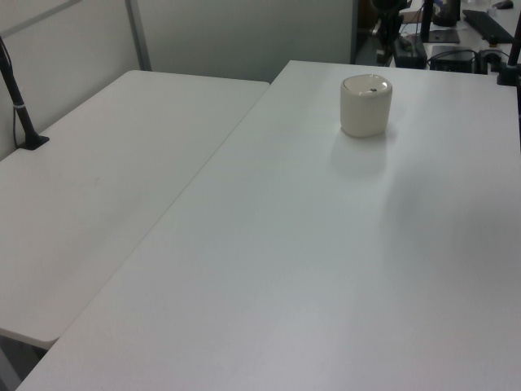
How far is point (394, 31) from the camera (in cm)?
108.7
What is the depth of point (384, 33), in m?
1.070
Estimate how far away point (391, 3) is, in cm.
101.6
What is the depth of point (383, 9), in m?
1.028
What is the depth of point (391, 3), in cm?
101.6
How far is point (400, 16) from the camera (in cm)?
110.7
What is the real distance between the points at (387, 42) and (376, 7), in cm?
8.9
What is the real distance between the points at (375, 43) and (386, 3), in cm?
8.5
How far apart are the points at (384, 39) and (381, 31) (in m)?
0.026
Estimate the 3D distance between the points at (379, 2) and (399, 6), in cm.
4.0
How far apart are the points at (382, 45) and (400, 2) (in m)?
0.093
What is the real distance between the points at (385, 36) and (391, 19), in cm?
3.6
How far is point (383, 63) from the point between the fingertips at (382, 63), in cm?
0.9
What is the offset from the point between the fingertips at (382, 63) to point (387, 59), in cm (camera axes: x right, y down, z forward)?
0.8, -0.6, -1.1
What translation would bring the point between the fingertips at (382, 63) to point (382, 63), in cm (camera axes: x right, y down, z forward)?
-0.4, 0.4, -1.5
